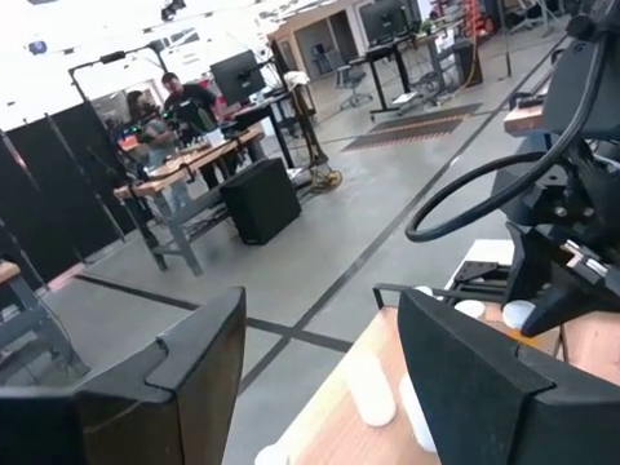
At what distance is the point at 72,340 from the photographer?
10.014ft

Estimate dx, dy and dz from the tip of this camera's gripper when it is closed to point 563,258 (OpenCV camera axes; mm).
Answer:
(182, 0, 206)

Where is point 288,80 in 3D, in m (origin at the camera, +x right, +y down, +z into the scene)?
(-0.233, -1.616, 4.455)

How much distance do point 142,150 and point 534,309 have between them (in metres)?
3.392

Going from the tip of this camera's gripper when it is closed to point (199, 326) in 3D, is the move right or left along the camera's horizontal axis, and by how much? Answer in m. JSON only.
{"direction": "left", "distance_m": 0.027}

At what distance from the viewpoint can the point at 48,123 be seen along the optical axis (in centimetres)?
406.6

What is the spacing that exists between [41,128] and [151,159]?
1625mm

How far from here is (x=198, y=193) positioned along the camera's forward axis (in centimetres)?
360.9

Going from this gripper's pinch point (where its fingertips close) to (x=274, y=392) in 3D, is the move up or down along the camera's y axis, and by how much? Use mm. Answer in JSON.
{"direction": "down", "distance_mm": 714}

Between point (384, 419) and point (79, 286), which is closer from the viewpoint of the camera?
point (384, 419)

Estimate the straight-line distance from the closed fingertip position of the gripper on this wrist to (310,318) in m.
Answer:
2.276

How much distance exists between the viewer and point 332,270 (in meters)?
2.716

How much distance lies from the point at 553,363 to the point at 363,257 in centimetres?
268.1

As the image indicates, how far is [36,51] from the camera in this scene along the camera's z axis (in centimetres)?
415.6

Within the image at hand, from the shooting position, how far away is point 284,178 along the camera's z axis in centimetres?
360.3

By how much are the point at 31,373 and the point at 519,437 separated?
3.399m

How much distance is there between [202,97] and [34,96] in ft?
6.644

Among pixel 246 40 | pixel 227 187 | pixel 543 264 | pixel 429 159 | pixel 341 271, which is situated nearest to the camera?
pixel 543 264

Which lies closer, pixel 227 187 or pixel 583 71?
pixel 583 71

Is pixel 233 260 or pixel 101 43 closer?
pixel 233 260

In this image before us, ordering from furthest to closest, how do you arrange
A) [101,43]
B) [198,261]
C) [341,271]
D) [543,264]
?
1. [101,43]
2. [198,261]
3. [341,271]
4. [543,264]

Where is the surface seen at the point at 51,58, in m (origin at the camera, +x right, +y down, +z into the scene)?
(-2.706, -1.815, 4.225)

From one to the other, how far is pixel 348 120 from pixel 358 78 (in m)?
0.613

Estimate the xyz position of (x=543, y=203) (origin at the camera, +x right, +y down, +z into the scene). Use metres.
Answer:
(0.165, -0.021, 0.303)

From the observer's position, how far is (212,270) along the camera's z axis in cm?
336.1

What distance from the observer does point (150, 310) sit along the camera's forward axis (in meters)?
3.078

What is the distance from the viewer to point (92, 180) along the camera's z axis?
4.351 meters
